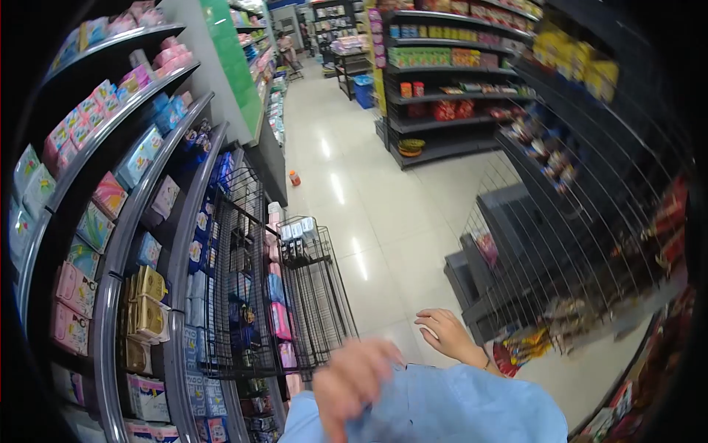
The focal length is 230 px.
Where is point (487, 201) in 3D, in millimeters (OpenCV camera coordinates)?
(542, -121, 822)

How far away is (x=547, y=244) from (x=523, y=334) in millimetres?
595

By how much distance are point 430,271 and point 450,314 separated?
1140mm

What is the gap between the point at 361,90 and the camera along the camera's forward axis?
2.909m

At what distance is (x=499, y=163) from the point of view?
66.9 cm

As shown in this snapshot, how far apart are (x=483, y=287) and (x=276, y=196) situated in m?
1.786

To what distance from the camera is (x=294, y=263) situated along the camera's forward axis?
3.940ft

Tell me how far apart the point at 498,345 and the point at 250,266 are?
1.454 metres

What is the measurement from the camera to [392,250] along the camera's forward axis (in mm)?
1724

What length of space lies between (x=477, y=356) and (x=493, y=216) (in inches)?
25.15

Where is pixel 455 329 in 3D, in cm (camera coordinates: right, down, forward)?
(19.3, 19.3, 38.0)

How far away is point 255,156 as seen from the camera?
5.260 feet

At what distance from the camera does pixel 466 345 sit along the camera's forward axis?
35.6 cm

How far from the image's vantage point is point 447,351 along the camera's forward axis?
14.59 inches

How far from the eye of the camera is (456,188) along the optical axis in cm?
203.0

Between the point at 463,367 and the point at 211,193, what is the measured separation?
1239 mm

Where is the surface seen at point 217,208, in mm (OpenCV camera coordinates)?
(-653, -102, 916)

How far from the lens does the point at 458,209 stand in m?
1.960
